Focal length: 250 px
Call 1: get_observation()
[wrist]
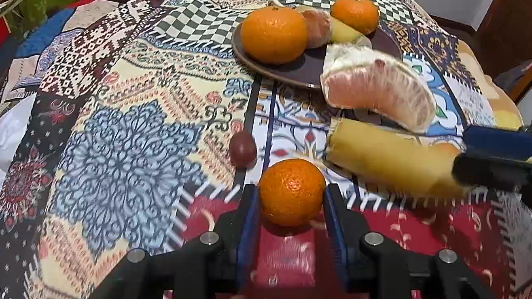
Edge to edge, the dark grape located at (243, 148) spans 2.0 centimetres.
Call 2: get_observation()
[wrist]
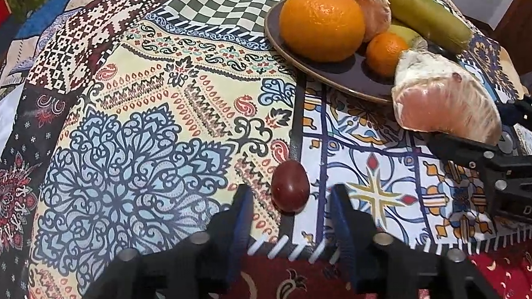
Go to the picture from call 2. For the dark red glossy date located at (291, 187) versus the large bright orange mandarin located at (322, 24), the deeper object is the large bright orange mandarin.
